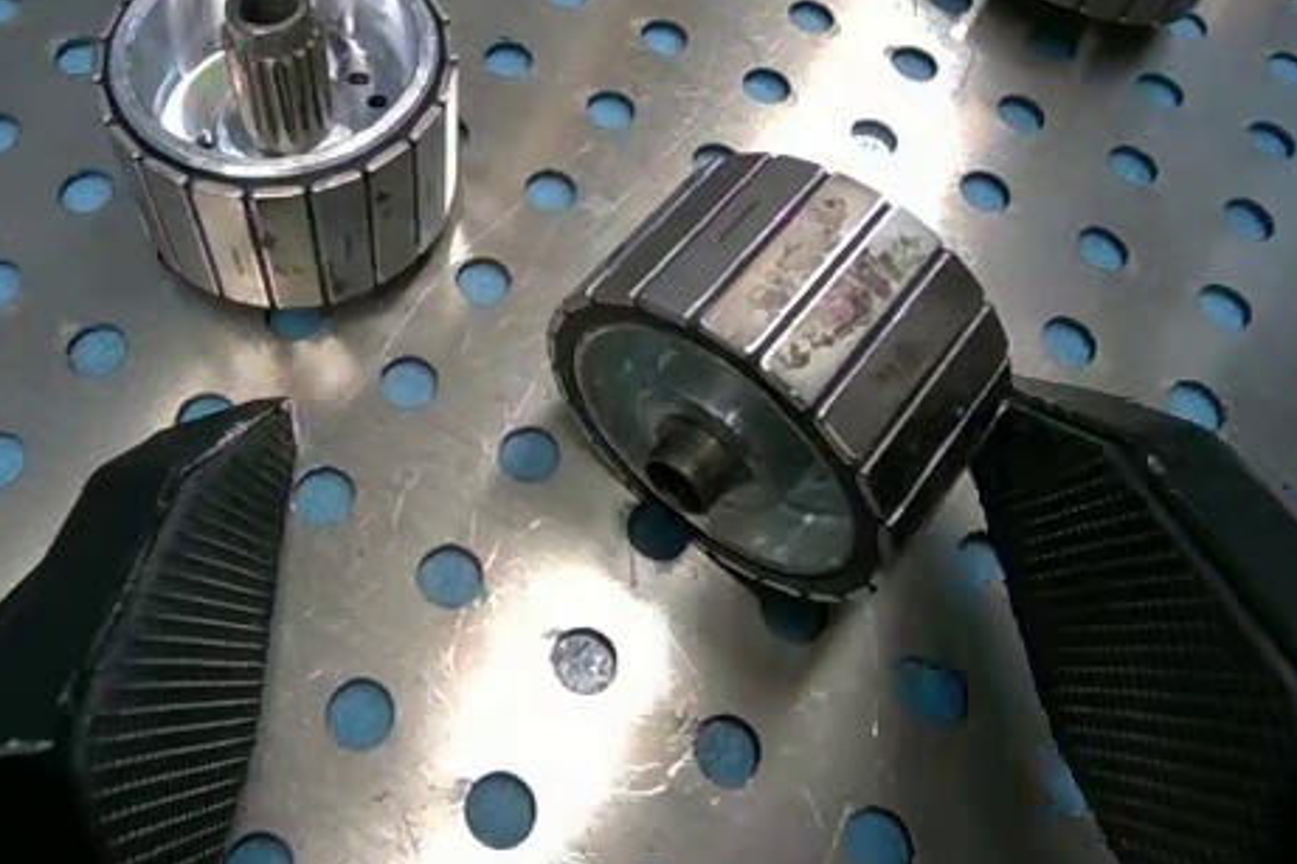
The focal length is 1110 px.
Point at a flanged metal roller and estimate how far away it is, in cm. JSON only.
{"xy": [277, 83], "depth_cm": 10.4}
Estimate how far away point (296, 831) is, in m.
0.091
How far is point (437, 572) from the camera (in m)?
0.106
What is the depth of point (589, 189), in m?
0.131
